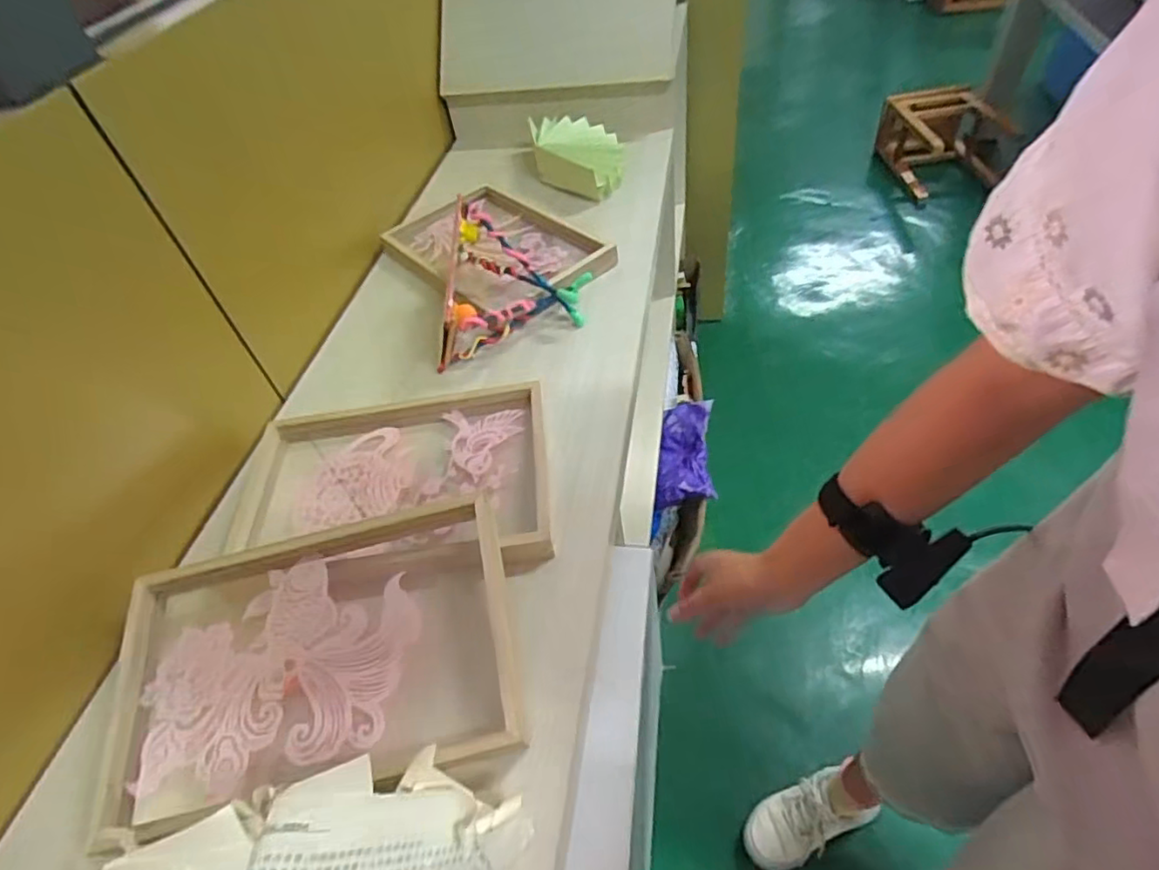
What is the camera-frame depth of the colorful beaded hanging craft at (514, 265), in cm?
73.2
